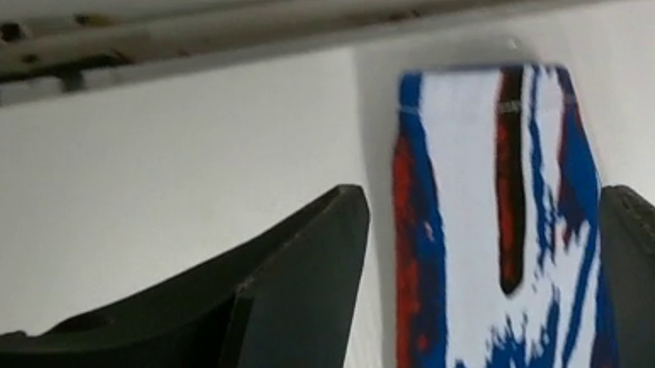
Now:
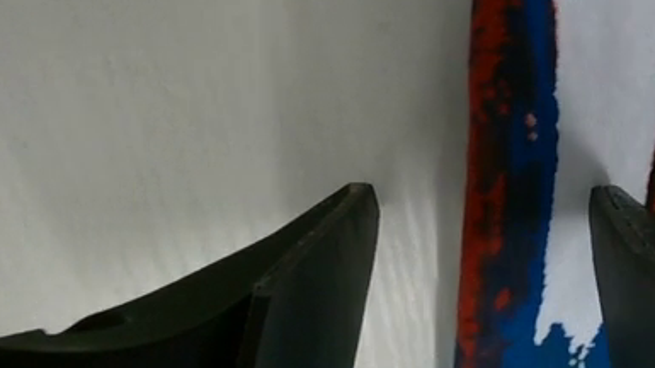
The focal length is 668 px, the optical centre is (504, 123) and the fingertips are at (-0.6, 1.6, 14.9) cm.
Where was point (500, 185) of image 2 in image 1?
[414, 267]
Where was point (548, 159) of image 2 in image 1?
[440, 249]
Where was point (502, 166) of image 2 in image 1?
[414, 255]
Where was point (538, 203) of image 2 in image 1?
[438, 277]
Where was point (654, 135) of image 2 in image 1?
[496, 230]
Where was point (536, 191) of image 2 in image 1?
[436, 270]
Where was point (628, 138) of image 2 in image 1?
[482, 233]
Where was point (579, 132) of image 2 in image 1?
[455, 232]
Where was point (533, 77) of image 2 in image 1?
[426, 202]
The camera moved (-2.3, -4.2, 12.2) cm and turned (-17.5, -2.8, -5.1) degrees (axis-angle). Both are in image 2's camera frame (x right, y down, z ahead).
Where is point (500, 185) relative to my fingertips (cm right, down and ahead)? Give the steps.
Match in image 1: (414, 267)
Lens distortion: small
Corrected for the turn = (414, 267) rotated by (17.5, 2.8, 5.1) degrees = (445, 54)
Shift in y = 54 - 185 = -131 px
Pixels from centre = 54 - 123 = -69 px
Depth = (focal length × move down - pixels from centre × move ahead) / shift = (668 × (-4.2) - (-69) × 12.2) / (-131) = (-2805.6 - (-841.8)) / (-131) = -1963.8 / (-131) = 15.0 cm
Right of the camera = (x - centre x) × depth / focal length = (500 - 504) × 15.0 / 668 = -0.1 cm
Down from the camera = (y - centre y) × depth / focal length = (185 - 123) × 15.0 / 668 = 1.4 cm
Offset = (right, down, depth) - fingertips = (-0.1, 1.4, 15.0) - (-0.6, 1.6, 14.9) = (0.5, -0.2, 0.1) cm
Between the fingers? yes
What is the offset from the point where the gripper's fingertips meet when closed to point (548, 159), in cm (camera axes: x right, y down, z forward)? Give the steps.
Match in image 1: (440, 249)
Lens distortion: small
Corrected for the turn = (440, 249) rotated by (17.5, 2.8, 5.1) degrees = (472, 39)
Shift in y = 39 - 159 = -120 px
Pixels from centre = 39 - 123 = -84 px
Depth = (focal length × move down - pixels from centre × move ahead) / shift = (668 × (-4.2) - (-84) × 12.2) / (-120) = (-2805.6 - (-1024.8)) / (-120) = -1780.8 / (-120) = 14.8 cm
Right of the camera = (x - centre x) × depth / focal length = (548 - 504) × 14.8 / 668 = 1.0 cm
Down from the camera = (y - centre y) × depth / focal length = (159 - 123) × 14.8 / 668 = 0.8 cm
Offset = (right, down, depth) - fingertips = (1.0, 0.8, 14.8) - (-0.6, 1.6, 14.9) = (1.6, -0.8, -0.1) cm
Between the fingers? maybe
